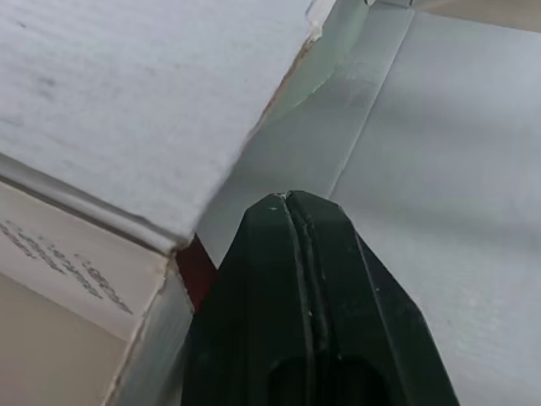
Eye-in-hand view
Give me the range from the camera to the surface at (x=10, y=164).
Approx. 6.6cm
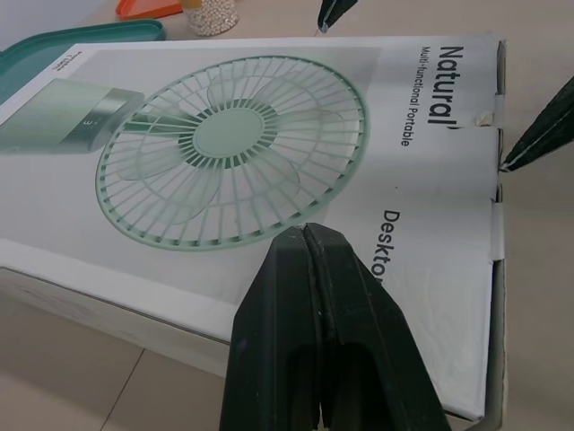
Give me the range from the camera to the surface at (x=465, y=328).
Approx. 8.9cm
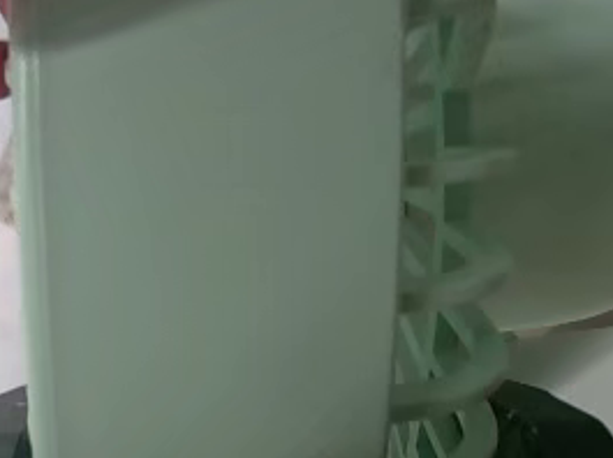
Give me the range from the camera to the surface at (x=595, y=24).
Approx. 12.1cm
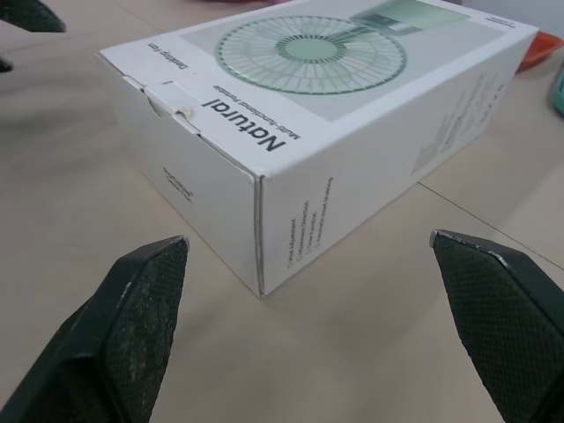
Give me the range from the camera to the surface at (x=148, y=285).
Approx. 7.2cm
